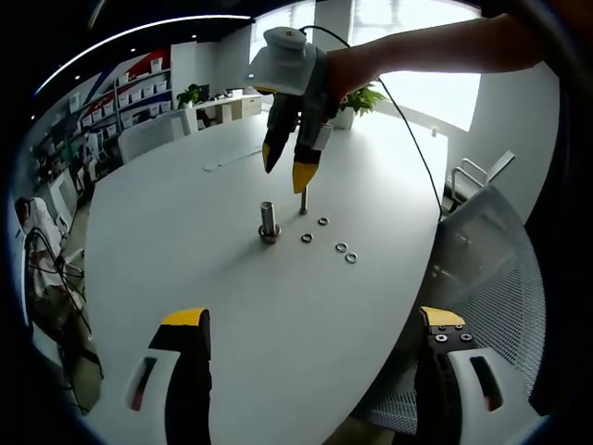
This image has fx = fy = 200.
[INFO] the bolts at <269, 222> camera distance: 292 millimetres
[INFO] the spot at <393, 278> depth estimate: 272 millimetres
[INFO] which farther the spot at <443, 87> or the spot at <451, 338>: The spot at <443, 87>
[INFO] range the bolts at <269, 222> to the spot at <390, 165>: 511 millimetres
